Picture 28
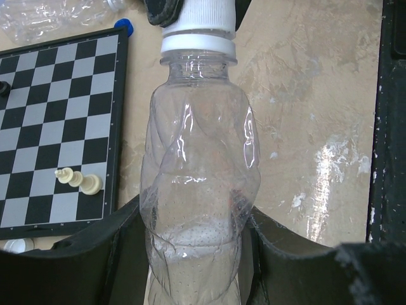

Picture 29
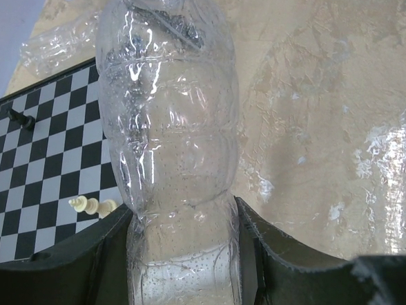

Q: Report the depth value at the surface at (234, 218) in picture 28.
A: approximately 3.5 inches
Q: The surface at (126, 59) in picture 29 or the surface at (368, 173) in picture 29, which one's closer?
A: the surface at (126, 59) in picture 29
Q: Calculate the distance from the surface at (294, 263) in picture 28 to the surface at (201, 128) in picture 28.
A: approximately 2.2 inches
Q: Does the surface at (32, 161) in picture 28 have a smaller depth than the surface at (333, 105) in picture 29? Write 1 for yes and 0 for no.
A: 0
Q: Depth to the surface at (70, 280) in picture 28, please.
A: approximately 2.1 inches
